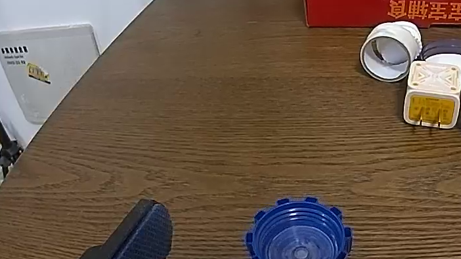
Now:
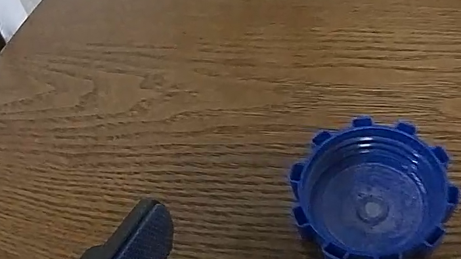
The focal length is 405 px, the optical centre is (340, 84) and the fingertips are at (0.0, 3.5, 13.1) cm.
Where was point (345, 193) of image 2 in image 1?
[284, 244]
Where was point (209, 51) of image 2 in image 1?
[193, 154]
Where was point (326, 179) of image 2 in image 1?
[271, 235]
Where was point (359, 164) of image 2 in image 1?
[292, 227]
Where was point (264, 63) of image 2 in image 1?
[232, 163]
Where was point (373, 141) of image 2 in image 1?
[299, 211]
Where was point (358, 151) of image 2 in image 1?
[290, 218]
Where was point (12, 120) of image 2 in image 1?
[46, 198]
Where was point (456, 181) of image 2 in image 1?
[359, 237]
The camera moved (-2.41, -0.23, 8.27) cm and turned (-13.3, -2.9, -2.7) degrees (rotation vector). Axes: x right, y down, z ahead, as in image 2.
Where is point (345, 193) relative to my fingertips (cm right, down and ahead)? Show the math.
In image 1: (284, 244)
Lens distortion: too large to triangulate
Depth by eye ≈ 13.4 cm
Right of the camera = (x − centre x) × depth ÷ focal length = (345 − 340) × 13.4 ÷ 405 = 0.2 cm
Down from the camera = (y − centre y) × depth ÷ focal length = (193 − 84) × 13.4 ÷ 405 = 3.6 cm
Offset = (right, down, depth) − fingertips = (0.2, 3.6, 13.4) − (0.0, 3.5, 13.1) = (0.2, 0.1, 0.3) cm
If I closed now, would that point be between the fingertips? yes
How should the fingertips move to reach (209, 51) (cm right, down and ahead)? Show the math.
In image 1: (193, 154)
Lens distortion: too large to triangulate
Depth by eye ≈ 19.7 cm
Right of the camera ≈ -6.7 cm
Down from the camera ≈ -1.7 cm
Offset = (right, down, depth) − fingertips = (-6.7, -1.7, 19.7) − (0.0, 3.5, 13.1) = (-6.7, -5.2, 6.6) cm
If I closed now, would that point be between the fingertips? no
